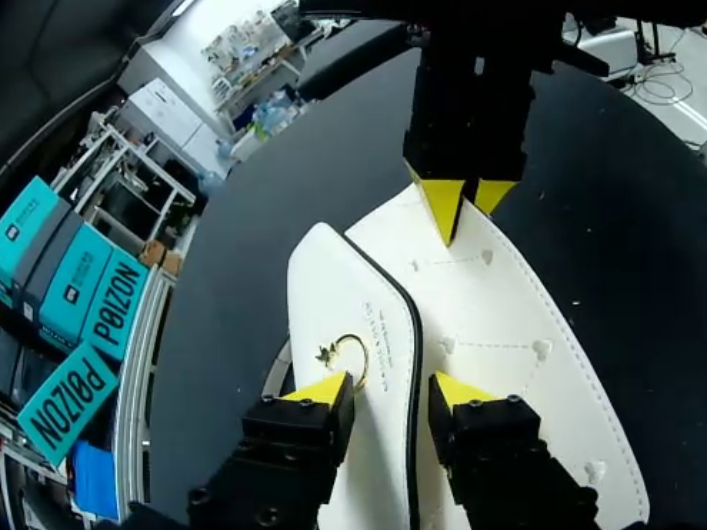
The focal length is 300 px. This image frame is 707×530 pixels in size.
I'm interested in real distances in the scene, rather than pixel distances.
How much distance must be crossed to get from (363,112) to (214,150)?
4.470m

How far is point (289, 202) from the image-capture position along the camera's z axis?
0.368 m

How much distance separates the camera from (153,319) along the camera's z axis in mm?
773

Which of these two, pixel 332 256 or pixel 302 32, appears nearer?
pixel 332 256

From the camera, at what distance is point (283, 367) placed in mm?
225

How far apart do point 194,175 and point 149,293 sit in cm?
336.5

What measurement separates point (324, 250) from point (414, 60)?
429 millimetres

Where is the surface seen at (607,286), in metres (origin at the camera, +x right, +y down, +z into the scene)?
(0.129, 0.011, 0.114)

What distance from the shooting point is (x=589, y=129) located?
16.2 cm

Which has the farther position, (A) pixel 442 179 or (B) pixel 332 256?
(B) pixel 332 256

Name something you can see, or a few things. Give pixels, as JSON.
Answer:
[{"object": "small gold ring", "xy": [350, 349]}]

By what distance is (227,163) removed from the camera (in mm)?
4026

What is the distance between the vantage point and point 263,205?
41.7 centimetres

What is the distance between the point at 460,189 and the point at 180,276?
0.556m

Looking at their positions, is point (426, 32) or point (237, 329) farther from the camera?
point (237, 329)

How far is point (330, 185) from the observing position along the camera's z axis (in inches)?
12.88

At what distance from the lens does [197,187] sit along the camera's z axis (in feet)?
11.414

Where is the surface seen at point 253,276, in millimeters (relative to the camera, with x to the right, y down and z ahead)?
(-113, 12, 327)
